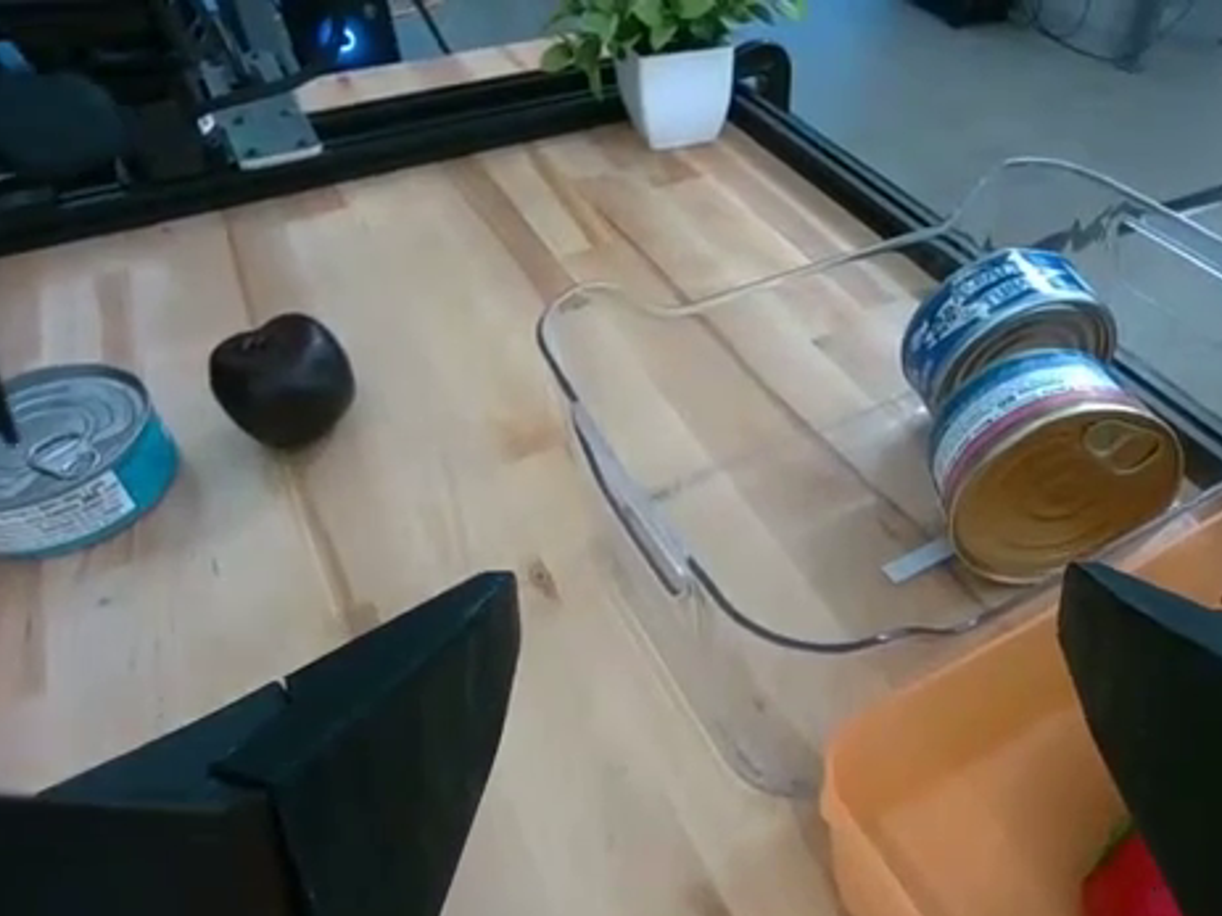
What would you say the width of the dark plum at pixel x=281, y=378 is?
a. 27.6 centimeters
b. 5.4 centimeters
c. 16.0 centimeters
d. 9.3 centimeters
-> b
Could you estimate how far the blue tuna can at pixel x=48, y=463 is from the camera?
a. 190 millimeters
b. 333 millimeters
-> b
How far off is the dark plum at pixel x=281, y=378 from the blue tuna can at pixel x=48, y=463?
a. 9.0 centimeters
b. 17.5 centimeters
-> a
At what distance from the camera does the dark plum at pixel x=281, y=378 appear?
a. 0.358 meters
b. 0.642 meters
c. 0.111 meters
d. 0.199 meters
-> a
